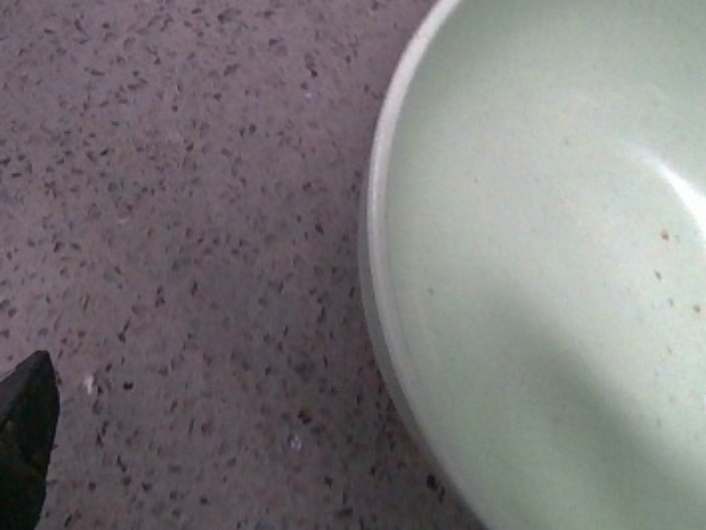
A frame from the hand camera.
(1) Find the depth of the surface at <543, 449>.
Options: 35.7 cm | 18.2 cm | 4.7 cm | 9.3 cm
Solution: 18.2 cm
(2) The surface at <657, 305> is how far from the surface at <543, 449>?
Options: 8.4 cm | 4.8 cm
Solution: 4.8 cm
(3) Is the surface at <597, 132> less than 10 cm out from the lens?
Options: No | Yes
Solution: No
